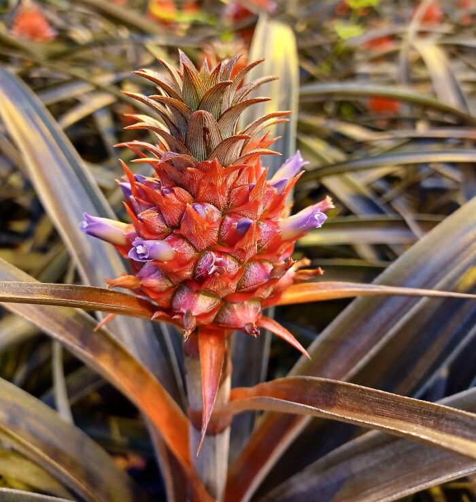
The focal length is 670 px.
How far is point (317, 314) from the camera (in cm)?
43.2
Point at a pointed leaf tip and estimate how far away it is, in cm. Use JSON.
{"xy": [210, 373], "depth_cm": 24.9}
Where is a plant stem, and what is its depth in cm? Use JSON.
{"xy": [215, 432], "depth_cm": 29.2}
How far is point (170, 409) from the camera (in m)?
0.310
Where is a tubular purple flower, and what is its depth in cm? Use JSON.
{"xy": [304, 220], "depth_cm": 25.4}
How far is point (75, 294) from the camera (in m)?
0.246
